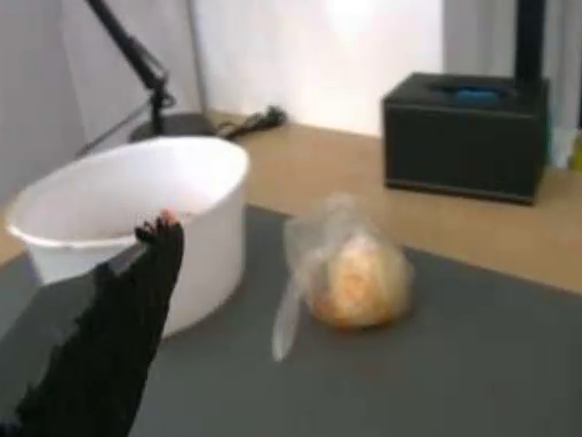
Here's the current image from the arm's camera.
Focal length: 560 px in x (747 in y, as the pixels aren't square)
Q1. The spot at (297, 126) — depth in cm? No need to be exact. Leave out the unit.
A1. 103

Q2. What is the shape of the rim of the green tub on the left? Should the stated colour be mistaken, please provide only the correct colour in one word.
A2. White

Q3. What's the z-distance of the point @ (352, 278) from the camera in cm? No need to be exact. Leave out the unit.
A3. 49

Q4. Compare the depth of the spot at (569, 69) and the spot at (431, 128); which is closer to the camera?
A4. spot at (431, 128)

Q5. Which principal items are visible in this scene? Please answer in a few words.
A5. White tub, filled clear plastic bag, black box, black lamp, dark mat

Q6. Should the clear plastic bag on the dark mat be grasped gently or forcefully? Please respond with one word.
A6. Gently

